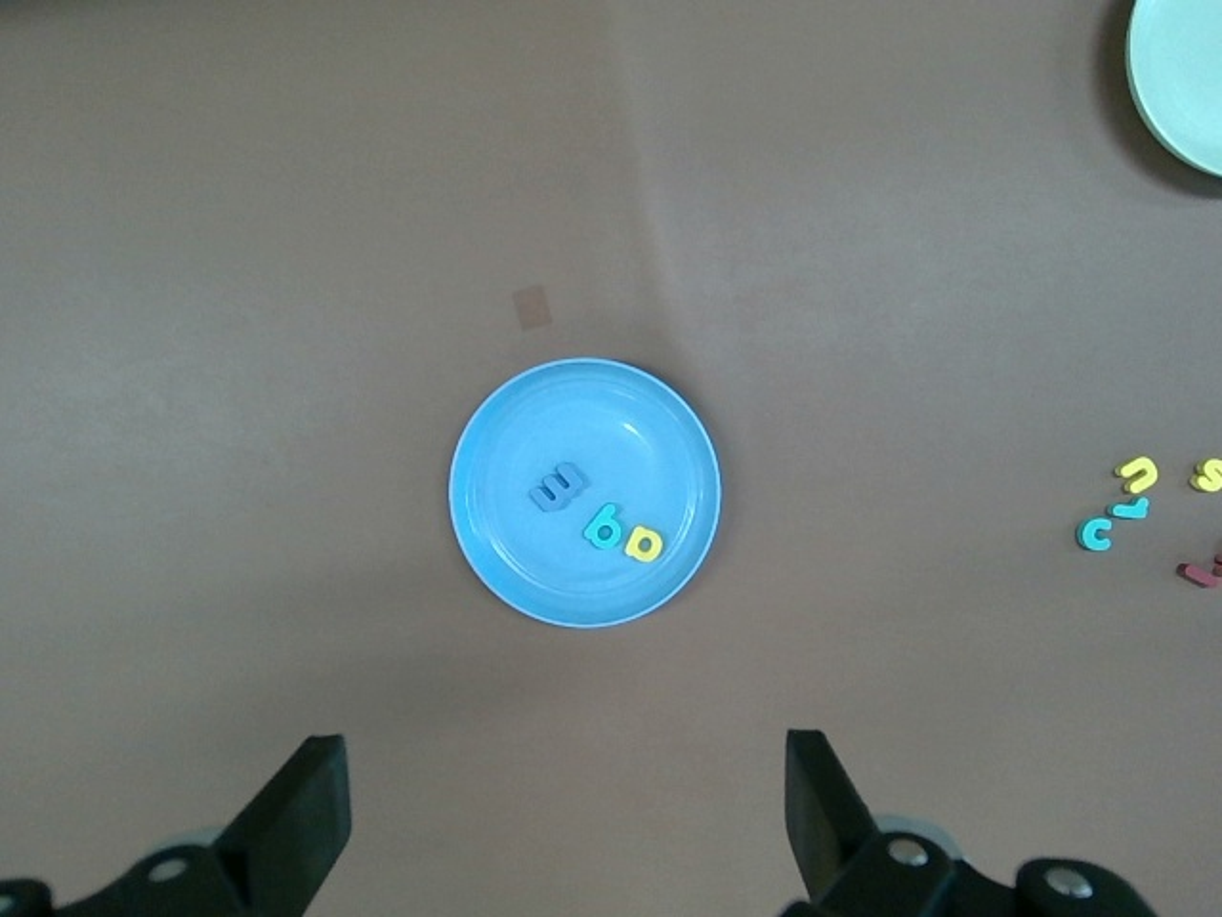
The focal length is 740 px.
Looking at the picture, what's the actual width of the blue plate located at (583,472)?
0.198 meters

